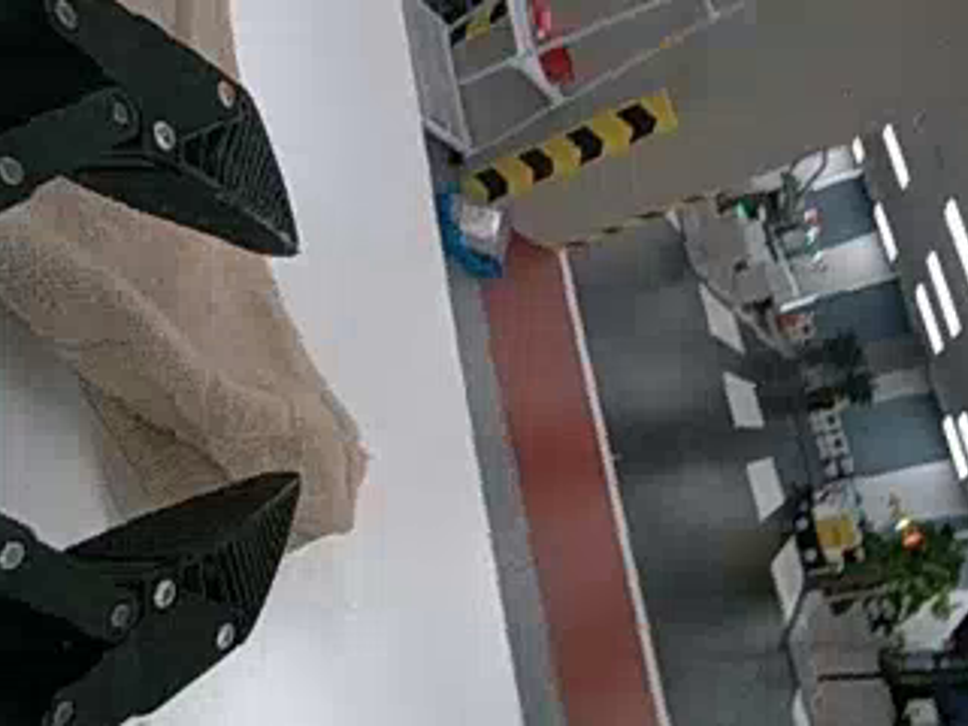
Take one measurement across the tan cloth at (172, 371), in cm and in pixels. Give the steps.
Real size ≈ 9.3 cm
Edges: (97, 416), (282, 307)
Size in the image = sqrt((282 - 97)^2 + (416 - 307)^2) = 215 px
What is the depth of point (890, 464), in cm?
1384.7
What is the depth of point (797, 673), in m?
5.705
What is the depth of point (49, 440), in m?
0.251
